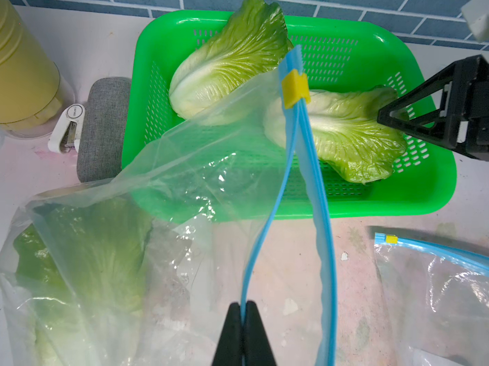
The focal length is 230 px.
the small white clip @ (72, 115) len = 2.4 inches
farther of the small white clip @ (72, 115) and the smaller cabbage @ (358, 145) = The small white clip
